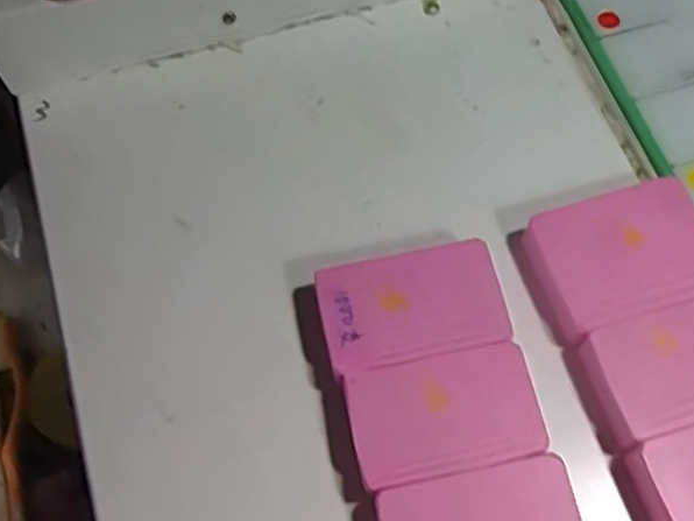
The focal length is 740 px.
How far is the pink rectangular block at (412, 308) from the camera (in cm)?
29.4
